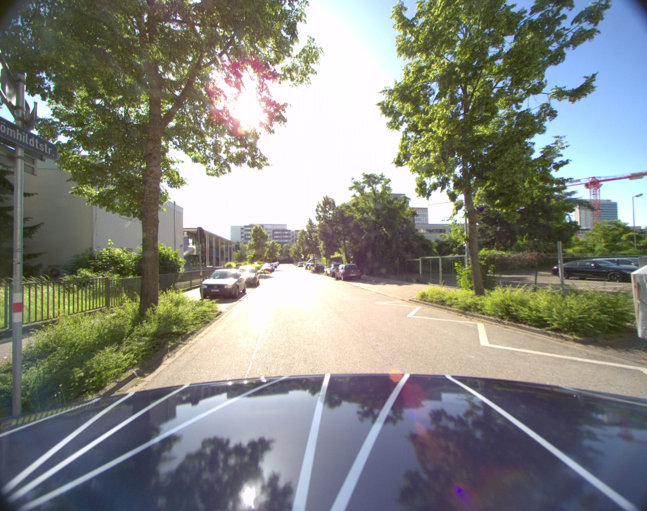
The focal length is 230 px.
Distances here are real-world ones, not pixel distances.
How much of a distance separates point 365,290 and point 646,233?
56.0 m

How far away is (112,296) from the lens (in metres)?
8.63

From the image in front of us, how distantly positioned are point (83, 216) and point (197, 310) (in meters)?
12.7

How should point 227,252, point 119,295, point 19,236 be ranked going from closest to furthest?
point 119,295 → point 19,236 → point 227,252

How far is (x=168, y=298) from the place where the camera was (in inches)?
297

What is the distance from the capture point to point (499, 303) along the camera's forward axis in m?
5.82

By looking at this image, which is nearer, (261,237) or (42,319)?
(42,319)

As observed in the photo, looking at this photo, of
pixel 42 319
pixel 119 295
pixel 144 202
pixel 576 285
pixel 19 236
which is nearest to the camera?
pixel 144 202

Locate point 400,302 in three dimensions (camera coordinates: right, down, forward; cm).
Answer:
(339, 204, 1005)

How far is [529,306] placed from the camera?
5.18m

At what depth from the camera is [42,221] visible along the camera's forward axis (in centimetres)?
1375

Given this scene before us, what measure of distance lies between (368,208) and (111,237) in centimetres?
2120

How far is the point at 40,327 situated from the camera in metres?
6.55

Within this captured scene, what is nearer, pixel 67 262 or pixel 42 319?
pixel 42 319

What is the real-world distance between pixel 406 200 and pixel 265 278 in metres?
18.9

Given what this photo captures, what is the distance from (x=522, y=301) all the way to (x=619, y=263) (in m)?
3.86

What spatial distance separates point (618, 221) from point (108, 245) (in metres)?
75.1

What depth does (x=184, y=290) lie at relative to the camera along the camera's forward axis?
48.4 ft

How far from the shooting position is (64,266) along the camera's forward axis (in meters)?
13.9

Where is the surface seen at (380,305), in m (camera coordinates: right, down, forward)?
(2.38, 2.05, 9.55)

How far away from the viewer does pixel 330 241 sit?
31.1 m

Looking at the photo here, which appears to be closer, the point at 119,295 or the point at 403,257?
the point at 119,295

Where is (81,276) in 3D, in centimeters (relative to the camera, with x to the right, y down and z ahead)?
(-1183, 103, 1180)
